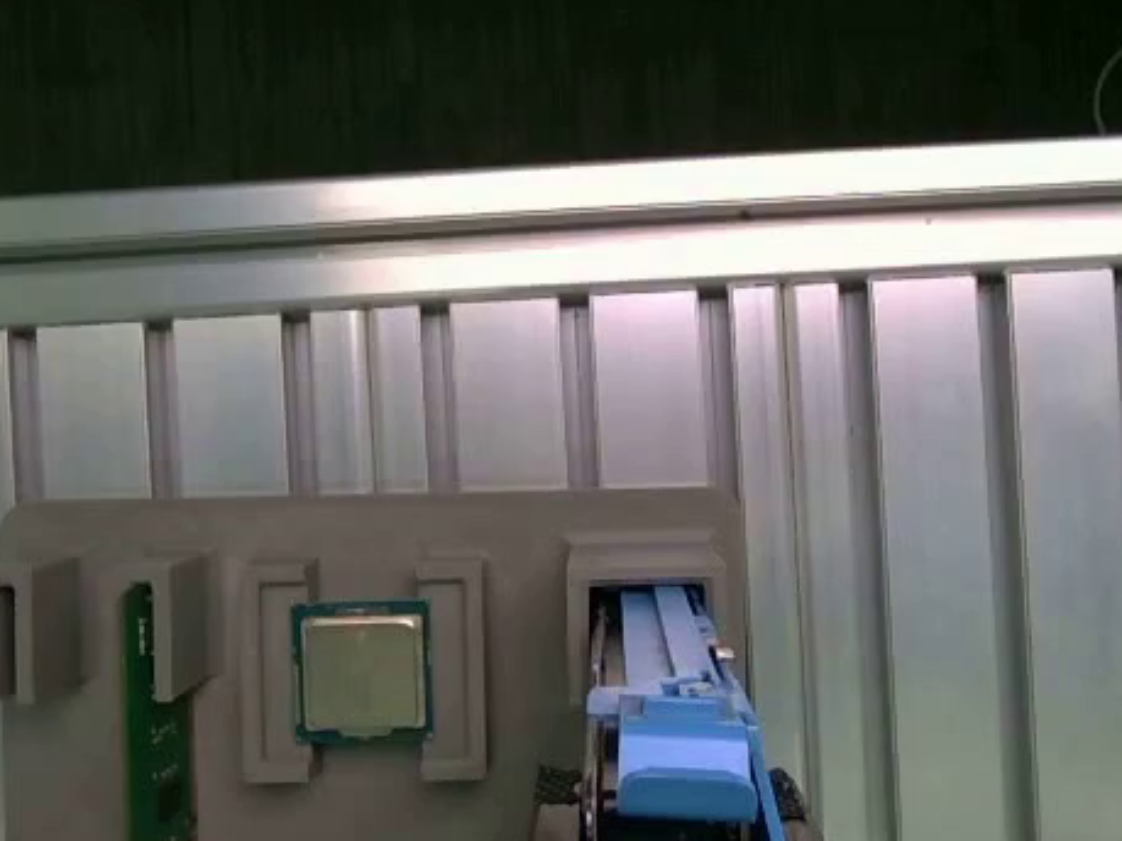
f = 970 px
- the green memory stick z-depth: 244 mm
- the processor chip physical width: 35 mm
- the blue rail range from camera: 120 mm
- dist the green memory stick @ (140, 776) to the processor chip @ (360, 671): 60 mm
